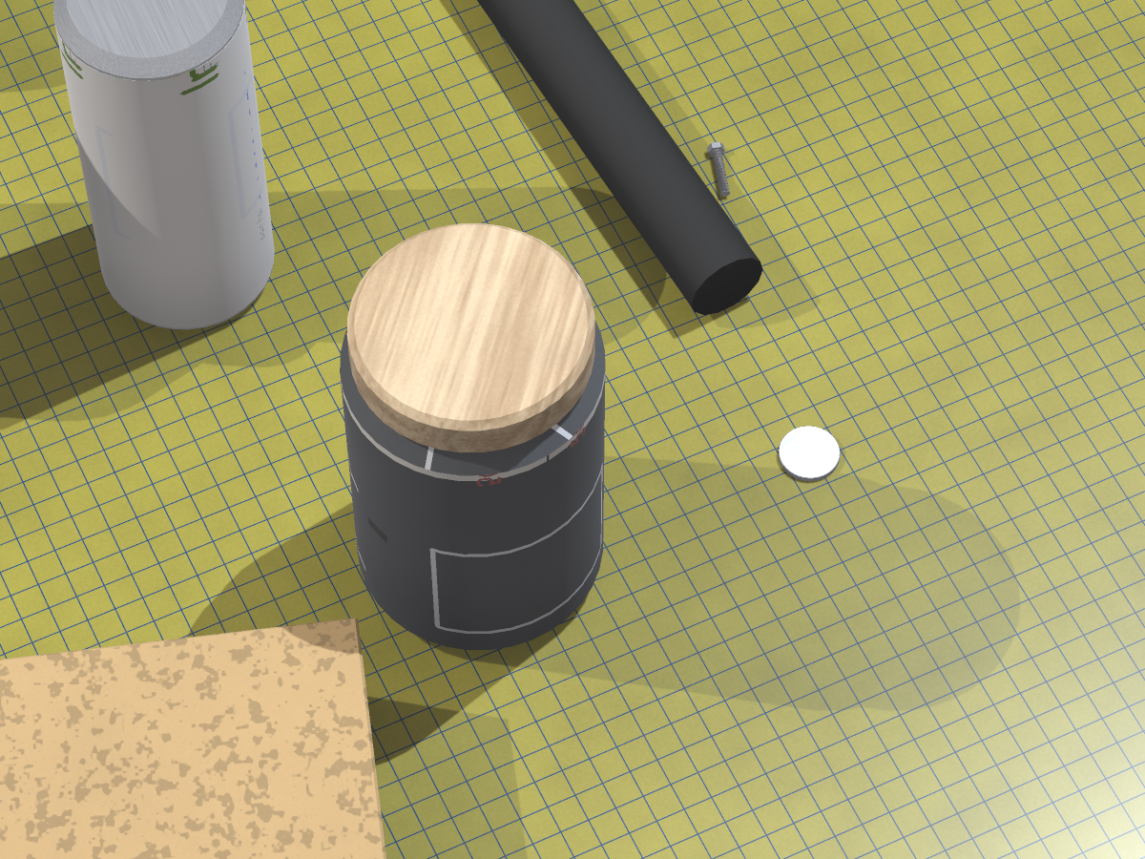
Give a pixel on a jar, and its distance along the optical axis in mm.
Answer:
(475, 435), 1006 mm

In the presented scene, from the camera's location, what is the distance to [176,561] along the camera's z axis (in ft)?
3.683

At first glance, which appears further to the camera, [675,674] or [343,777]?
[675,674]

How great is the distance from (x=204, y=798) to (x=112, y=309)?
7.81 inches

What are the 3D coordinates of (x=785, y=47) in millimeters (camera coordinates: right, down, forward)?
(68, -122, 1221)

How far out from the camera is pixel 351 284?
1.173 meters

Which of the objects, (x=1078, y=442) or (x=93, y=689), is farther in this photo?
(x=1078, y=442)

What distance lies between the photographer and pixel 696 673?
1.103 m

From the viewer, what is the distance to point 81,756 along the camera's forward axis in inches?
40.80

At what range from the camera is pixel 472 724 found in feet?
3.591

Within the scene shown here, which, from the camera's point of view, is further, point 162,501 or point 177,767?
point 162,501

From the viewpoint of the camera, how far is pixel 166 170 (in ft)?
3.575

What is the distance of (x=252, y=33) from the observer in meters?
1.224

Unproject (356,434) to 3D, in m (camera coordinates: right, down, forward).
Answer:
(-0.058, 0.001, 1.035)

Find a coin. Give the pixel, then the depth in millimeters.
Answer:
(809,453), 1139 millimeters

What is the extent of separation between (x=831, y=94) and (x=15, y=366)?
269 mm

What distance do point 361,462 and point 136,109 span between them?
4.65 inches

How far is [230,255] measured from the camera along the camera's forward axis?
113.6 centimetres

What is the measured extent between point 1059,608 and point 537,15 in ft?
0.821
